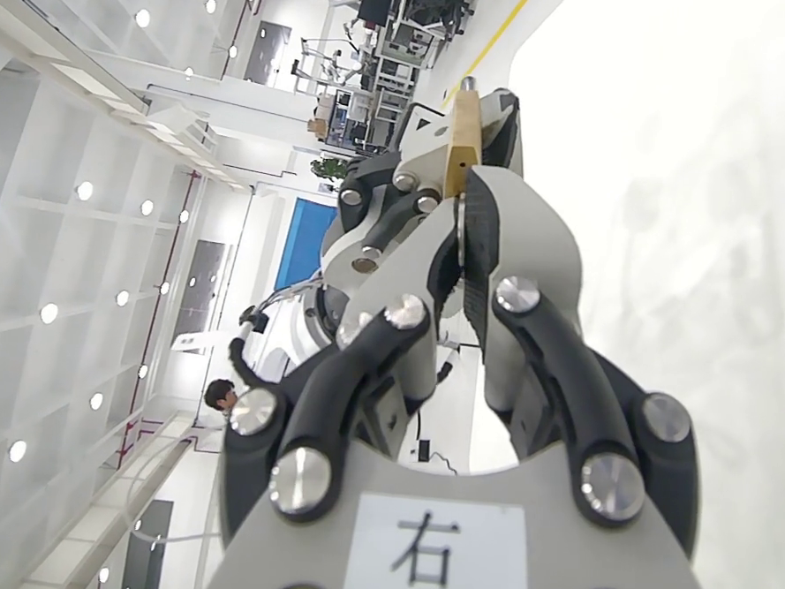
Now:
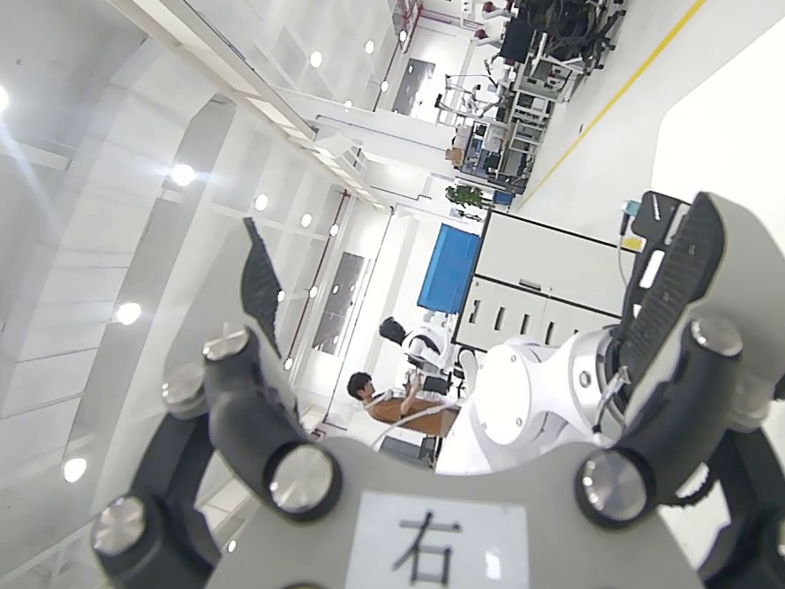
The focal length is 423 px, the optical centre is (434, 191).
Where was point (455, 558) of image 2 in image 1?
on the gripper
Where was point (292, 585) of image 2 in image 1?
on the gripper
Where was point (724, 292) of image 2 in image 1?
moved
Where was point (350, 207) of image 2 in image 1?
[202, 189]
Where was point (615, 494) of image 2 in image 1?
on the gripper
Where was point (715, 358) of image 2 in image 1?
on the gripper
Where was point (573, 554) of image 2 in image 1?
on the gripper
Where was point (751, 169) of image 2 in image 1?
[608, 101]
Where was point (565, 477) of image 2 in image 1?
on the gripper
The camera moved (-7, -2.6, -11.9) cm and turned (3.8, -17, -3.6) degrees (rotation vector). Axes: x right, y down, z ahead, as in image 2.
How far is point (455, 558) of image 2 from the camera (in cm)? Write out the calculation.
In image 1: it moves with the camera, so can't triangulate
Depth ≈ 6.1 cm
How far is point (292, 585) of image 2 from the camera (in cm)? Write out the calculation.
In image 1: it moves with the camera, so can't triangulate
Depth ≈ 5.8 cm
